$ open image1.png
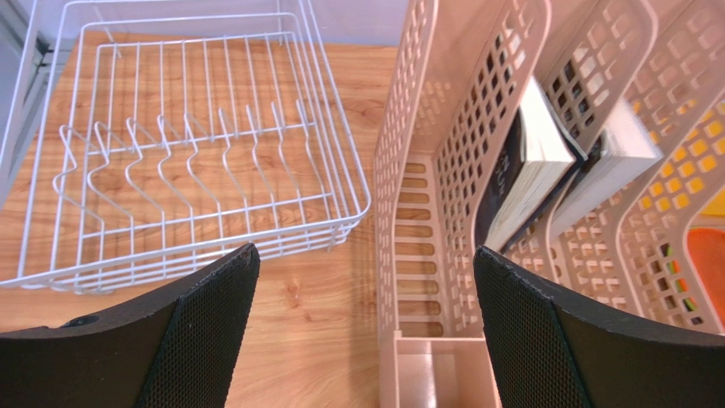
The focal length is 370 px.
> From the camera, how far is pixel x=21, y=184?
42.4 cm
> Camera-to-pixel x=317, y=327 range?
39.1 cm
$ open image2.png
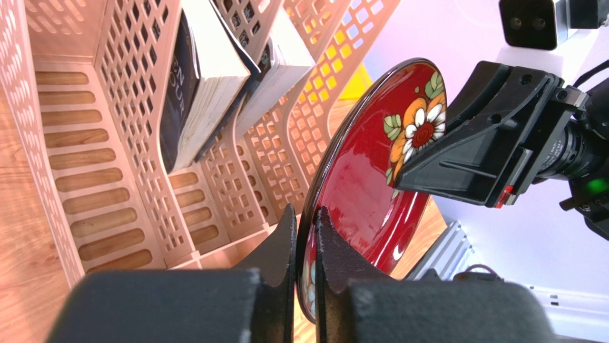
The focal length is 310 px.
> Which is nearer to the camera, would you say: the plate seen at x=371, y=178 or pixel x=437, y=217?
The plate seen at x=371, y=178
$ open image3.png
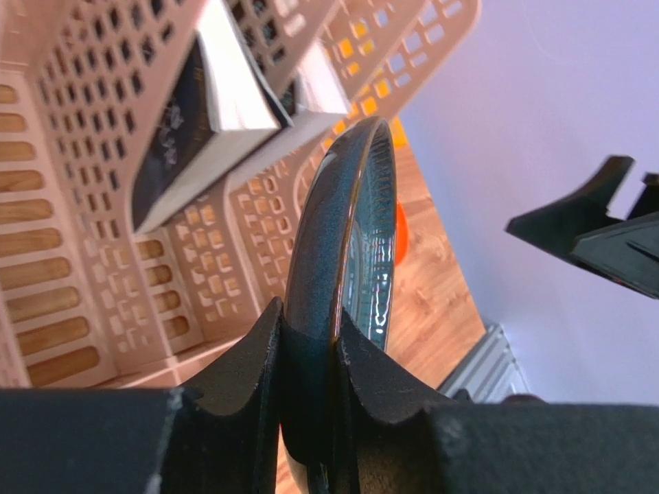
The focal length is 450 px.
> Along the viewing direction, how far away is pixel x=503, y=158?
75.2 cm
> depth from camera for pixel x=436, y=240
76.9 cm
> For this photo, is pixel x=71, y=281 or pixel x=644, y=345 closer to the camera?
Pixel x=71, y=281
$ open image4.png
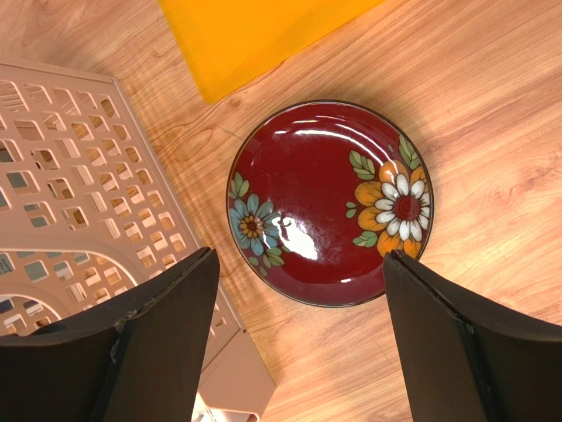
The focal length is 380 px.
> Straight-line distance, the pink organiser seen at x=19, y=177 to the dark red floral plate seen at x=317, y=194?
19.2 cm
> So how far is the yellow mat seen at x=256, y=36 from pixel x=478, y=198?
20.8 cm
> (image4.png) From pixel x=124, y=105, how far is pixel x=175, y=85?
5.1 cm
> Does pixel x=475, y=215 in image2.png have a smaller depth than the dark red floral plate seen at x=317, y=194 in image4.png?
No
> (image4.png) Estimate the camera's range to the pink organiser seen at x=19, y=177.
22.4 cm
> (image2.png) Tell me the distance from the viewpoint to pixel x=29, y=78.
18.5 cm
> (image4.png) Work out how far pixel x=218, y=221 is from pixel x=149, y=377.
25.4 cm
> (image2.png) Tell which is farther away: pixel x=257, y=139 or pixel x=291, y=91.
Pixel x=257, y=139
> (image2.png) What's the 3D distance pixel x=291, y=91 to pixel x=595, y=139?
28.9 cm
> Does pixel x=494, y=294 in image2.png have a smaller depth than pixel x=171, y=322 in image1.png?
Yes
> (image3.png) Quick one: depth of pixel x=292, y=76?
28.0 cm
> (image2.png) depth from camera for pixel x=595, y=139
24.7 cm
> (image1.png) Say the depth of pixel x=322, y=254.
43.1 cm
